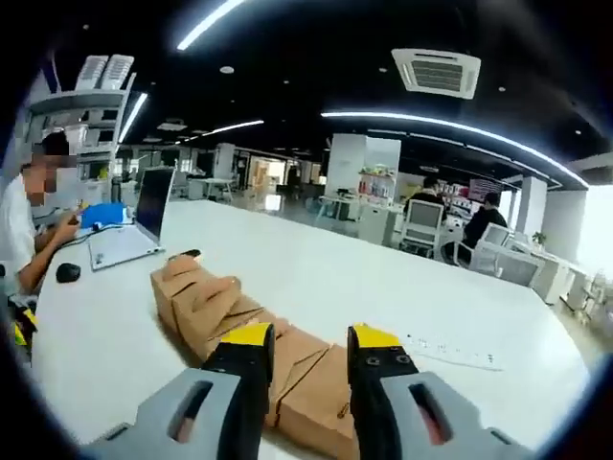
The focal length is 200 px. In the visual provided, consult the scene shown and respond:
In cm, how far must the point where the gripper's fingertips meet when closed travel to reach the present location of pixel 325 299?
31.7

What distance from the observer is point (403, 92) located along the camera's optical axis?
2.223 meters

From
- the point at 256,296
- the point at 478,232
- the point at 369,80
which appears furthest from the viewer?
the point at 369,80

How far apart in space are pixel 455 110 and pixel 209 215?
3.524 m

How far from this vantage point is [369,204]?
305.2cm

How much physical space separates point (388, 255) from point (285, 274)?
1.507 feet

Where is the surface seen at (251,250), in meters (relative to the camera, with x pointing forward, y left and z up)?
(0.645, 0.193, -0.061)

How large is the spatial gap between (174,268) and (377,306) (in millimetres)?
413

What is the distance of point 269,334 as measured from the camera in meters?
0.088

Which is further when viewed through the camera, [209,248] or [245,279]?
[209,248]

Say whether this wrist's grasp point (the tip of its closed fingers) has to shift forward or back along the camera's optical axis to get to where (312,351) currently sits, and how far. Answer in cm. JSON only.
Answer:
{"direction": "forward", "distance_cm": 5.1}

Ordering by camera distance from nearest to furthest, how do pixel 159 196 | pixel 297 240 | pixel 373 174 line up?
1. pixel 159 196
2. pixel 297 240
3. pixel 373 174

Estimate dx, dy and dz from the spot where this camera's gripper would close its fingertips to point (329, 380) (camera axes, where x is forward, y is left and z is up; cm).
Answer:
(1.6, -0.7, -7.7)

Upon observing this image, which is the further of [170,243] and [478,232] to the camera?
[478,232]

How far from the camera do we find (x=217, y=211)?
3.890 feet

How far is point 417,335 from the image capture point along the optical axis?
1.039ft

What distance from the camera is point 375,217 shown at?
2.914 m

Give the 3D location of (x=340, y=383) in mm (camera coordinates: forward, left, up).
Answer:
(140, -27, -134)

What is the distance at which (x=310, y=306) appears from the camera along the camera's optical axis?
0.398 meters

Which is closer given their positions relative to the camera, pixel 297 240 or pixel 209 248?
pixel 209 248

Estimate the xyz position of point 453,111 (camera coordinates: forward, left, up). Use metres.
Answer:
(2.151, -2.267, 1.901)

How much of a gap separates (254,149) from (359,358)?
5343 millimetres

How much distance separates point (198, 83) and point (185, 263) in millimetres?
3816

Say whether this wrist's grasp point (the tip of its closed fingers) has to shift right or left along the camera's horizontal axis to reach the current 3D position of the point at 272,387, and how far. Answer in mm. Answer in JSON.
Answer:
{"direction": "left", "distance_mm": 43}

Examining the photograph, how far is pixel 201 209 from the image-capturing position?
1.180m

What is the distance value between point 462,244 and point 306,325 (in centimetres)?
216.8

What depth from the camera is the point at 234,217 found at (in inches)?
42.56
